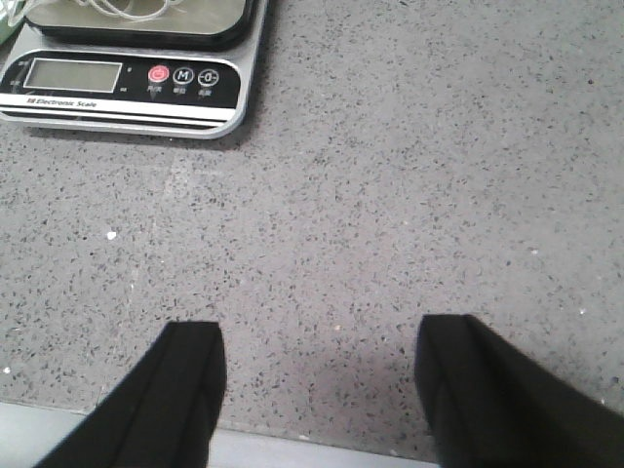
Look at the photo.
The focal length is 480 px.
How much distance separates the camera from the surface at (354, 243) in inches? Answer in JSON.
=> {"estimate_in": 10}
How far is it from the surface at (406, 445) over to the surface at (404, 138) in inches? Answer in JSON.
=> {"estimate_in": 6}
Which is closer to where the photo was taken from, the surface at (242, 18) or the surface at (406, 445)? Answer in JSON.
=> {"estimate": "surface at (406, 445)"}
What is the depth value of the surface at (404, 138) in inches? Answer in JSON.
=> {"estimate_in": 11}
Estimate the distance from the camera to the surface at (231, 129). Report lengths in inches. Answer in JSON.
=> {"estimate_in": 11}
